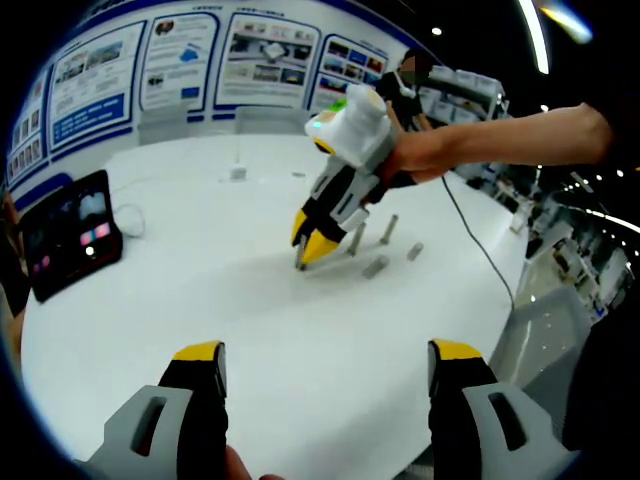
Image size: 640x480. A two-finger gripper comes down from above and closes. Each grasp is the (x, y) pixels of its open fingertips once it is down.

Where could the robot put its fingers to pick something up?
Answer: [[367, 260], [385, 274]]

